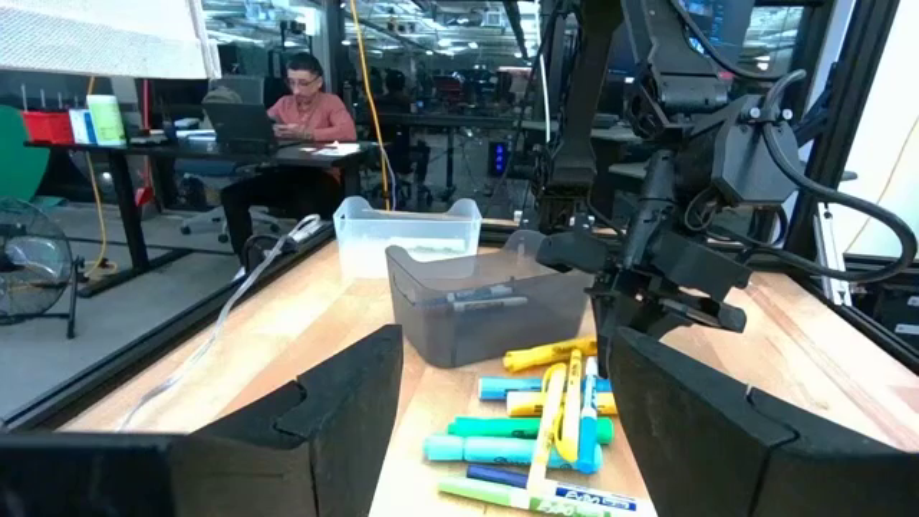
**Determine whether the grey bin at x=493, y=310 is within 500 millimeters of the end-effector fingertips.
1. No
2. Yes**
2. Yes

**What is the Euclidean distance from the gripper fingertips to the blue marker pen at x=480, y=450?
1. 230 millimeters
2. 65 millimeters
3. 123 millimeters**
1. 230 millimeters

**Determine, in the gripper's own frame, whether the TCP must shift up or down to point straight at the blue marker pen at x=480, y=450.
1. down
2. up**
1. down

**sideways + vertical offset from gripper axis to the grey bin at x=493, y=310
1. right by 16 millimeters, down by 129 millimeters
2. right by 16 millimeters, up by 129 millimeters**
1. right by 16 millimeters, down by 129 millimeters

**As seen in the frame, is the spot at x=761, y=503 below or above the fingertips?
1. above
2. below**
2. below

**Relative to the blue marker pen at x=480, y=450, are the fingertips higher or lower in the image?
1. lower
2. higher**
2. higher

